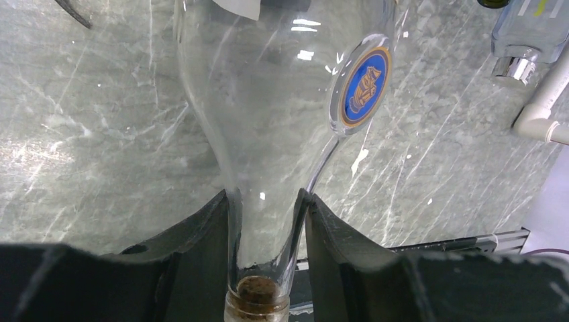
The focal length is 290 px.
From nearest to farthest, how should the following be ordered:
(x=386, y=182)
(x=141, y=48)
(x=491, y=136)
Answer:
(x=141, y=48) → (x=386, y=182) → (x=491, y=136)

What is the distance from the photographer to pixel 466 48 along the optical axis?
1.108 ft

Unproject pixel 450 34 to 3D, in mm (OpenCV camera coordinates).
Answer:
(184, -141, 316)

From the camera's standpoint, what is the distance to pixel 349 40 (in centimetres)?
12.6

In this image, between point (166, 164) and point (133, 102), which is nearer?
point (133, 102)

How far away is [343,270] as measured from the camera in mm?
53

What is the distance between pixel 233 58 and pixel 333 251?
0.298ft

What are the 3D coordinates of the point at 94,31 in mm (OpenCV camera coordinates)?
(-110, -76, 166)

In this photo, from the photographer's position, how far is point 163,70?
19.1 cm

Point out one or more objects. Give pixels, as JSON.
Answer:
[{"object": "clear bottle", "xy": [268, 100]}]

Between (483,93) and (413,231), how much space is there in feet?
0.703

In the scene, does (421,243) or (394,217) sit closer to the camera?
(394,217)

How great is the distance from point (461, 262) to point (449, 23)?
1.171 ft

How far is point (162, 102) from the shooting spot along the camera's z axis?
19.8 centimetres

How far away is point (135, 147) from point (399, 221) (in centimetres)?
33.9

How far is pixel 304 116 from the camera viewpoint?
0.413ft

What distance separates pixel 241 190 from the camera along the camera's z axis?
0.428 ft

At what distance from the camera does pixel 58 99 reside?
0.555 ft
